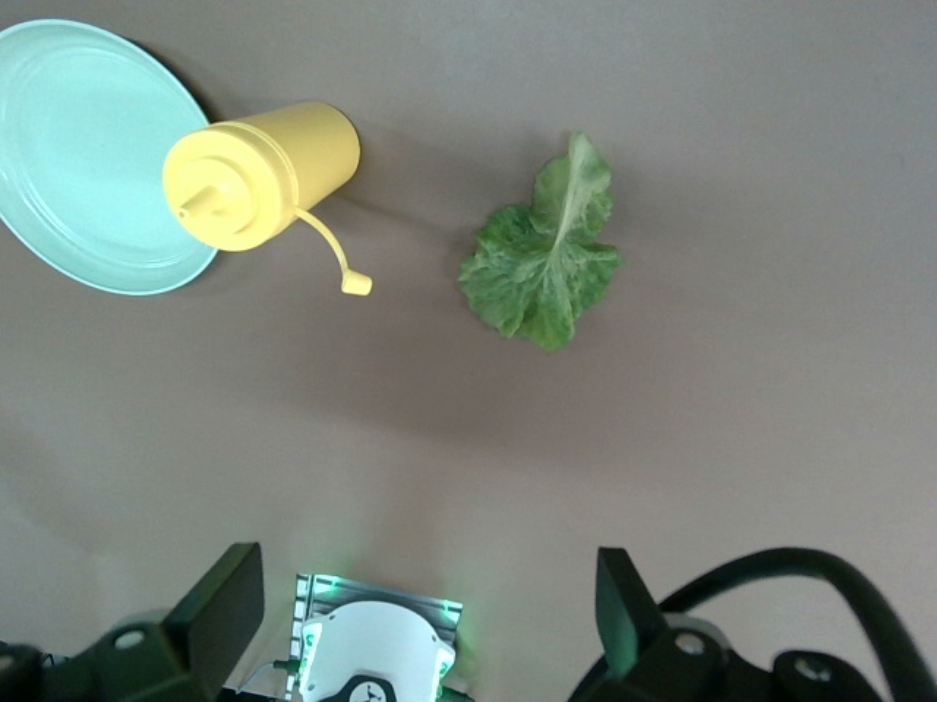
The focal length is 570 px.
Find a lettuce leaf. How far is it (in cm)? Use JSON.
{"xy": [538, 269], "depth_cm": 44.6}
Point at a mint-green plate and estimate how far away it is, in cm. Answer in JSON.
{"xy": [92, 113], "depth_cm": 42.5}
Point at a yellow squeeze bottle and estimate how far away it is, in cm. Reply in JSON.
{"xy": [252, 174], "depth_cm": 27.9}
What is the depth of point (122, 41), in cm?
38.4
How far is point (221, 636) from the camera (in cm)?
12.5
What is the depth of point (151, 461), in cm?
59.2
